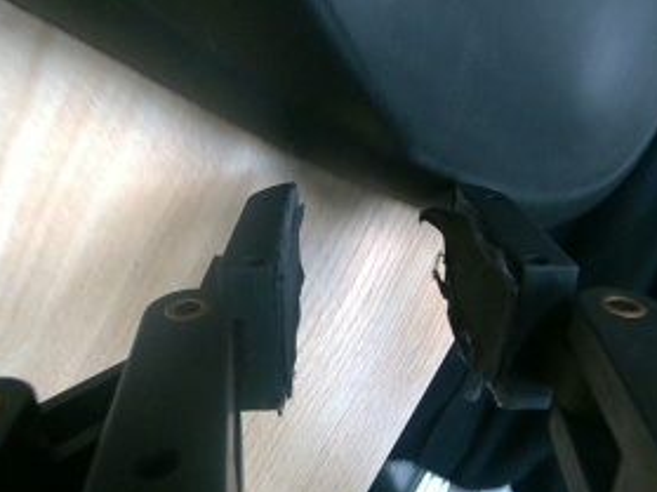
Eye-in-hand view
Give me the direct distance from the surface at (443, 420) to the surface at (618, 205). Measure in centimeters.
9.2 centimeters
Find the real distance, not the image one, between the surface at (8, 182) and the surface at (182, 311). Measure in centimeters.
4.9 centimeters
Depth of the surface at (538, 314) from the viewer, in centimeters?
8.0 centimeters
please estimate depth for the surface at (8, 182)
Measure in centimeters.
9.6 centimeters
please estimate depth for the surface at (467, 144)
Measure in centimeters.
9.5 centimeters
